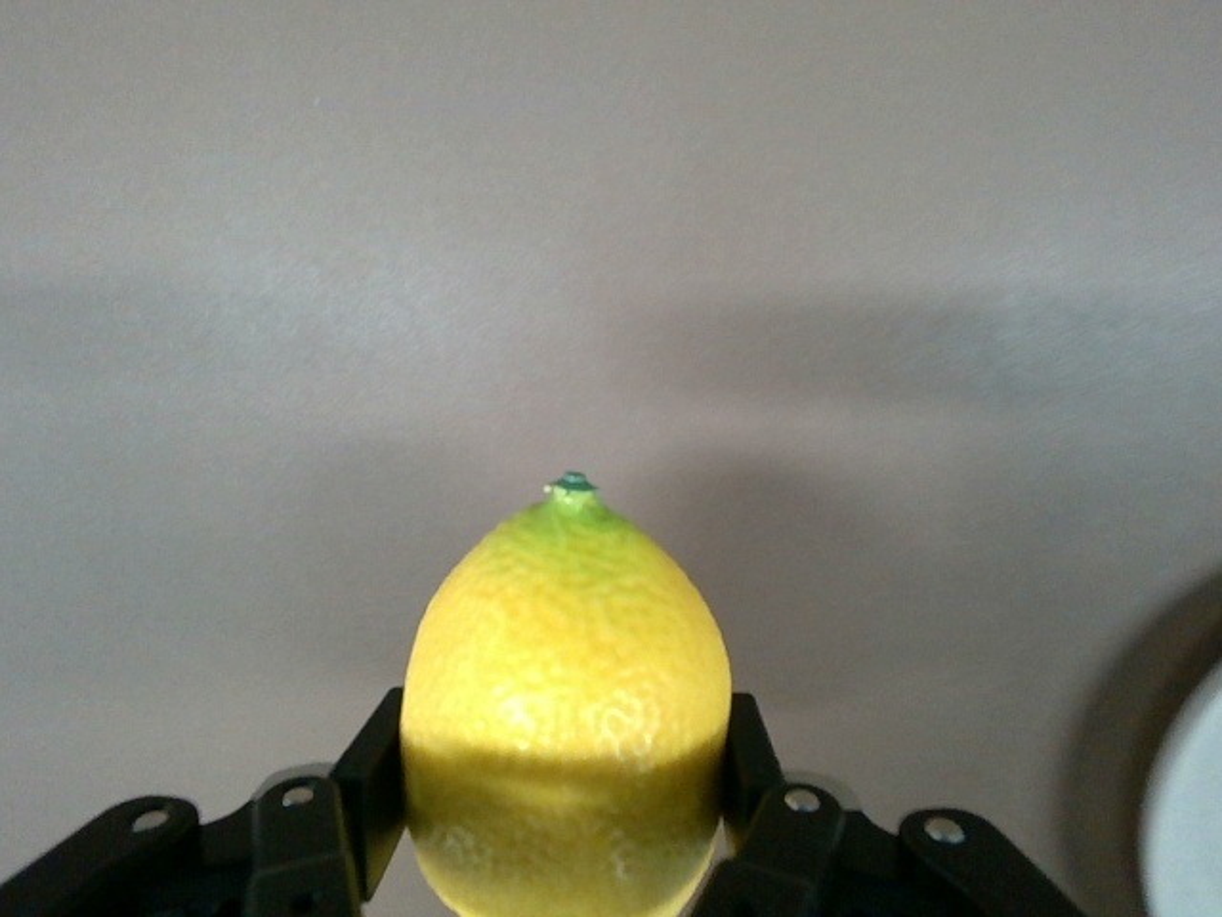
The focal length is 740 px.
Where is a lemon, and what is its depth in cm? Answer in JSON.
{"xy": [566, 698], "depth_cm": 11.0}
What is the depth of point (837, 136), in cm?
22.5
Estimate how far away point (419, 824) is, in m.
0.124
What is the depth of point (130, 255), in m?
0.240
